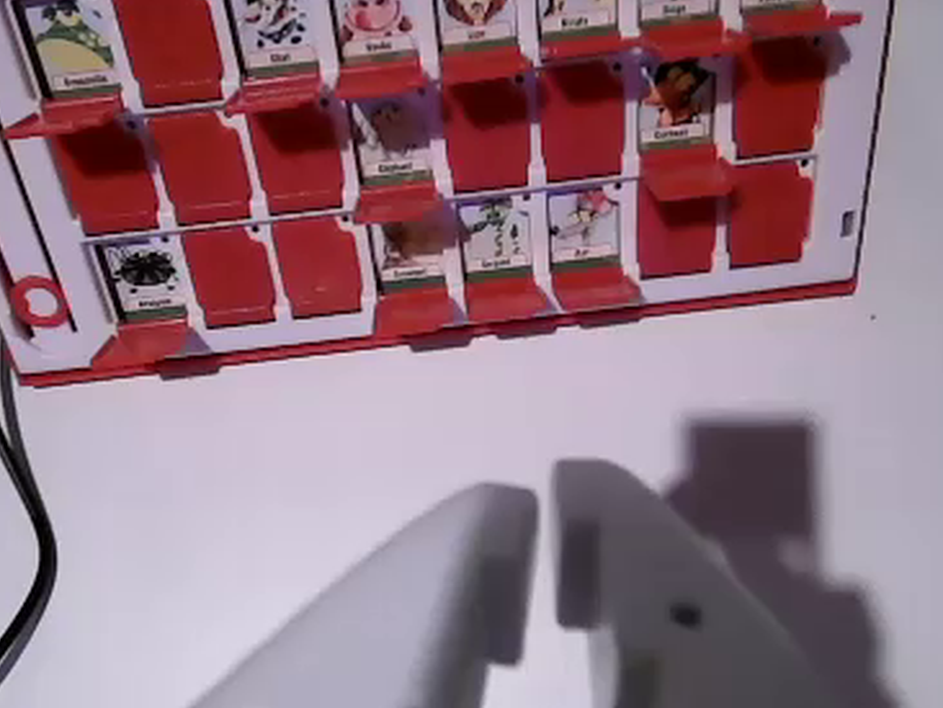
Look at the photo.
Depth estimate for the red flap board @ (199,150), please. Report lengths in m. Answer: 0.289 metres.
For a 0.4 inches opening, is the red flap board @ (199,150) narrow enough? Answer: No.
